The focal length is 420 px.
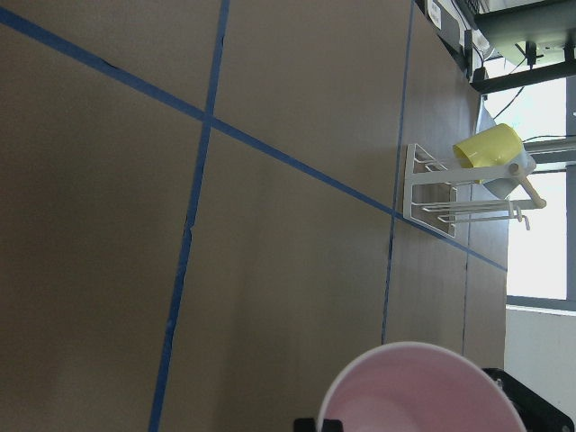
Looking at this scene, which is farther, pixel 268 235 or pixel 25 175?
pixel 268 235

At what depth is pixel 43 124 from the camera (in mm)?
278

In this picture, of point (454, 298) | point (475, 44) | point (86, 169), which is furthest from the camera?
point (475, 44)

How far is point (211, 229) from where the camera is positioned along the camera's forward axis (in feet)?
1.271

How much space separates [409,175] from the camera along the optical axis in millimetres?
714

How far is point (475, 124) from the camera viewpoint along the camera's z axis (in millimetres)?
1052

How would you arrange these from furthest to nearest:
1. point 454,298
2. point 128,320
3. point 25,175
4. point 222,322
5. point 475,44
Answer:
point 475,44 → point 454,298 → point 222,322 → point 128,320 → point 25,175

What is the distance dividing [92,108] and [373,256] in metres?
0.441

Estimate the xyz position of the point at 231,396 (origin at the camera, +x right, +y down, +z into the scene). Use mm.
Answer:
(-55, 172, 404)

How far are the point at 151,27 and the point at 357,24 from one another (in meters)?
0.357

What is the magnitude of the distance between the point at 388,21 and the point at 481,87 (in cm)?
62.4

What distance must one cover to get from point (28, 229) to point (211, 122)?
181mm

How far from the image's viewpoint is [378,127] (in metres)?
0.647

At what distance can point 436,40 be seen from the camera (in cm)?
84.5

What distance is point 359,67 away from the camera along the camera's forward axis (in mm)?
603

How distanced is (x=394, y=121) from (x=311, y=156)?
24.6 centimetres

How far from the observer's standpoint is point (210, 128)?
1.274 feet

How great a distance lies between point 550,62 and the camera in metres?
1.183

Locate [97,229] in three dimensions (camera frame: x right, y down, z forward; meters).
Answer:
(-0.139, 0.008, 0.305)

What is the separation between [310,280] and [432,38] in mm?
597

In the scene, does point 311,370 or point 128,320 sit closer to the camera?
point 128,320

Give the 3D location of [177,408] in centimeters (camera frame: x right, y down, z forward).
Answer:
(-9.4, 16.1, 35.6)

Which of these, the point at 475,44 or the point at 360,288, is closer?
the point at 360,288
